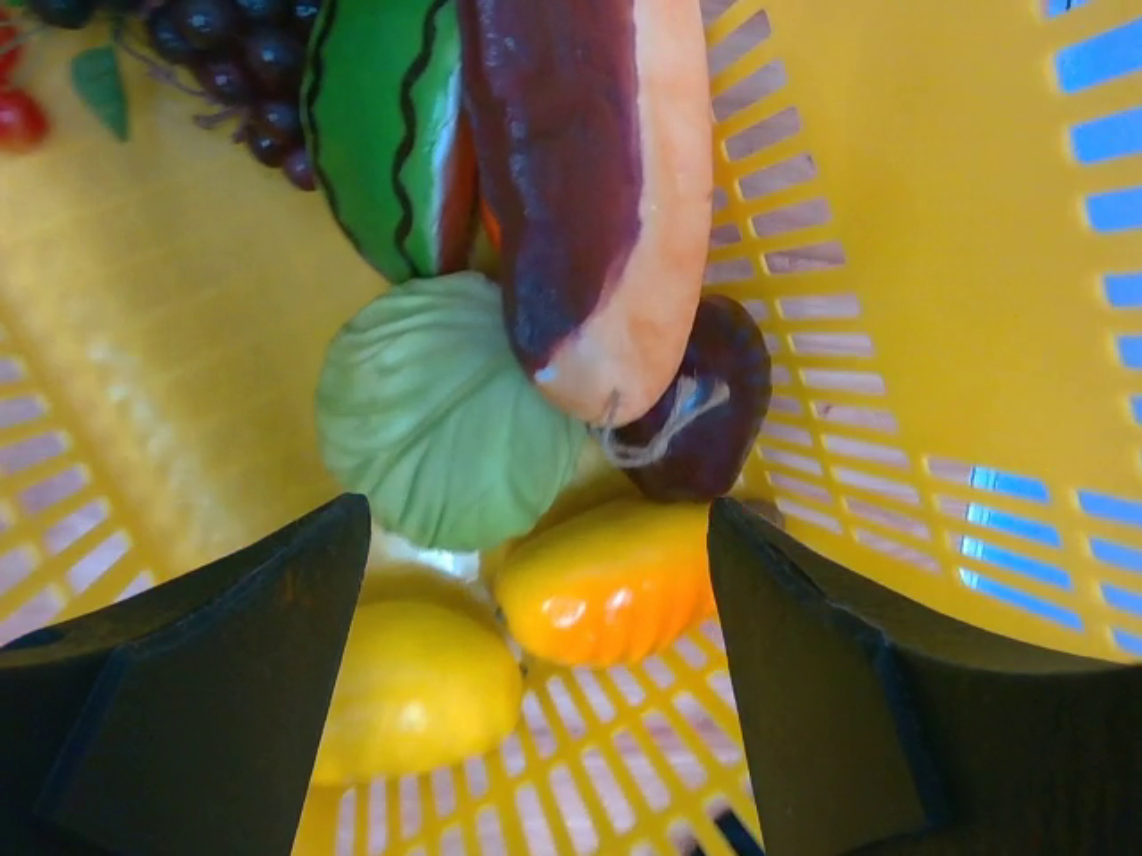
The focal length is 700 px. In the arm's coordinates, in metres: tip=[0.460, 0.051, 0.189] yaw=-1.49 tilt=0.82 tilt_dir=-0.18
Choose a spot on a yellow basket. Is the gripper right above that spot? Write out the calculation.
Yellow basket: at (930, 239)
Where the gripper would land: (479, 464)
Offset right in the picture ≈ 0.118 m
Offset up in the picture ≈ 0.068 m
Picture right, in the arm's axes = (cos(yaw), sin(yaw)) = (cos(-1.49), sin(-1.49)) = (0.081, -0.997)
Picture up, in the arm's axes = (-sin(yaw), cos(yaw)) = (0.997, 0.081)
Move = offset right × picture right + offset up × picture up = 0.118 × (0.081, -0.997) + 0.068 × (0.997, 0.081) = (0.077, -0.112) m
New position = tip + move = (0.460, 0.051) + (0.077, -0.112) = (0.537, -0.061) m
Distance to move = √(0.077² + (-0.112)²) = 0.136 m
Lined up (within 0.02 m)? 0.136 ≥ 0.02, so no
